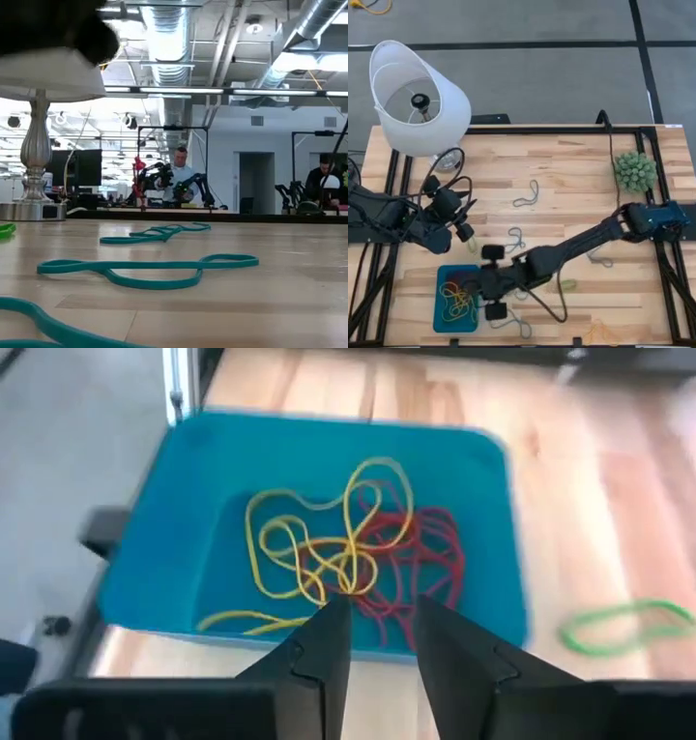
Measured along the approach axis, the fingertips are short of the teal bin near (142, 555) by 5.8 cm.
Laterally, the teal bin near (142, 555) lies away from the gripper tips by 10.9 cm left.
